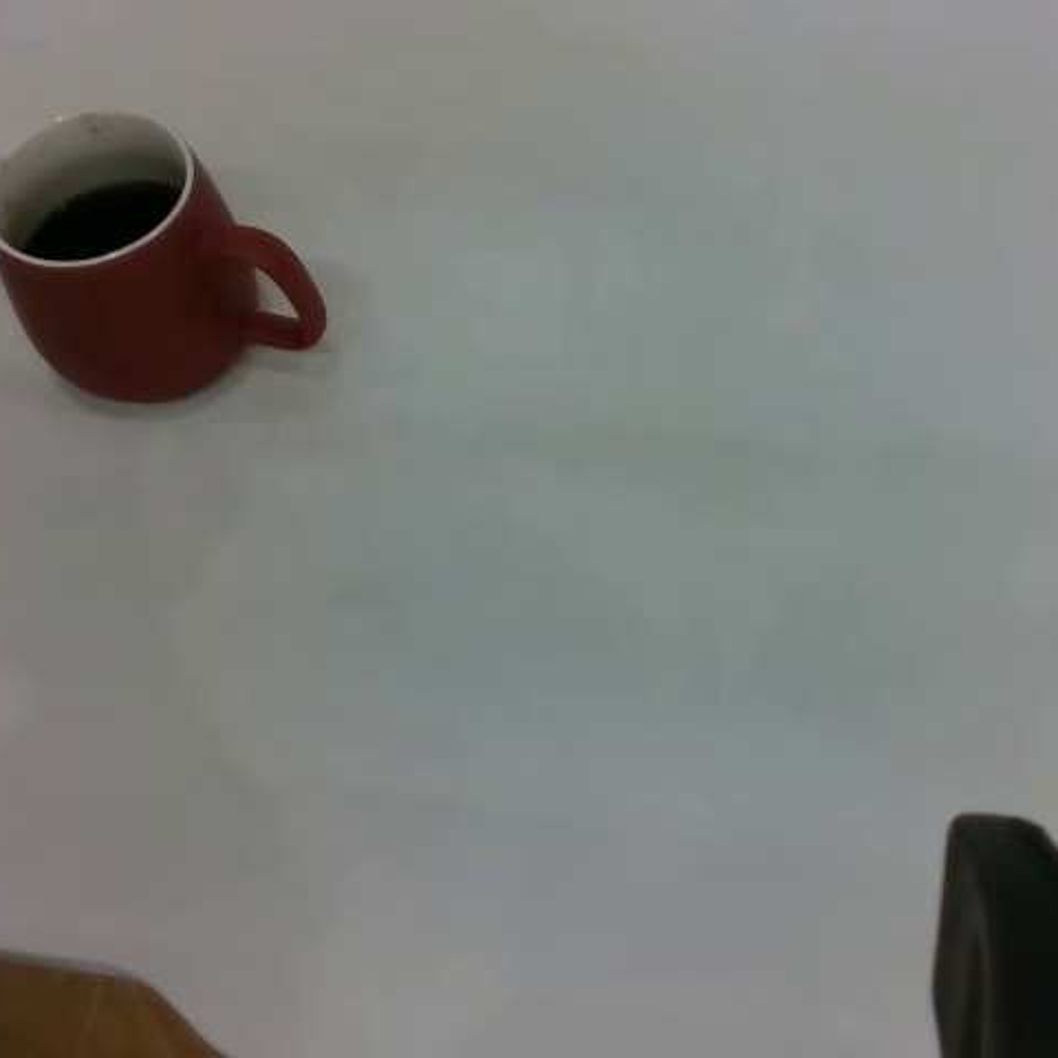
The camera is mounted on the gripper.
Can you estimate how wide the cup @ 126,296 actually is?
Around 9.5 cm
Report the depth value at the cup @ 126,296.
Around 51.5 cm
